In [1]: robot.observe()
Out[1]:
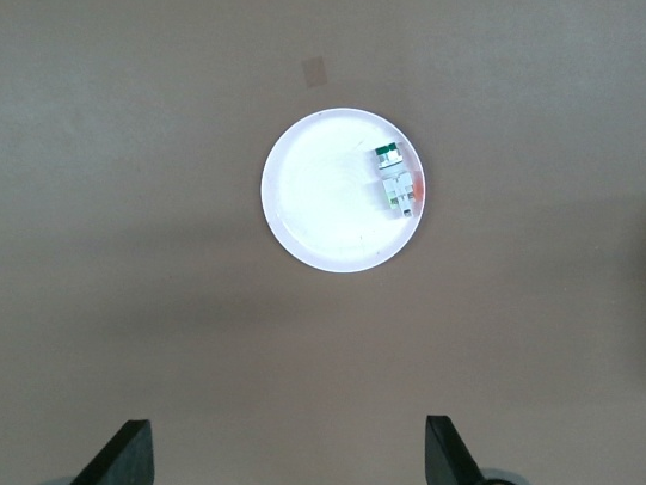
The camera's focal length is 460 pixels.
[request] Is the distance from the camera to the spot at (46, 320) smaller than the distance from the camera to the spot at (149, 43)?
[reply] no
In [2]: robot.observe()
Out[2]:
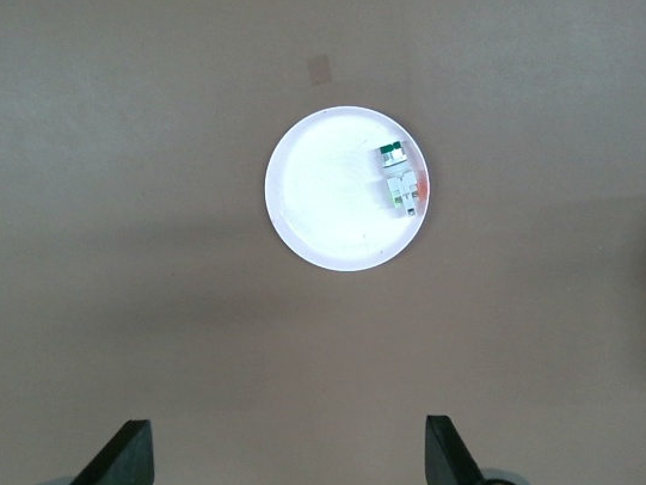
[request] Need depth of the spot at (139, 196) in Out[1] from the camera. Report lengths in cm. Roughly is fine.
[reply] 55 centimetres
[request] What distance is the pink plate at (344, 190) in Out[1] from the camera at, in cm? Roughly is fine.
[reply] 54 centimetres
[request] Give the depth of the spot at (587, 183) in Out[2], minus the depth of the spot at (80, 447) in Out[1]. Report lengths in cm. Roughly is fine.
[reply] -12 centimetres
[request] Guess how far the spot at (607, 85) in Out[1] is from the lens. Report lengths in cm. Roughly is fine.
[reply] 50 centimetres
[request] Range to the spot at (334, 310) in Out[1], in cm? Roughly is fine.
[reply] 57 centimetres
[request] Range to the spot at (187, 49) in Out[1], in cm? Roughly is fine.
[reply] 52 centimetres
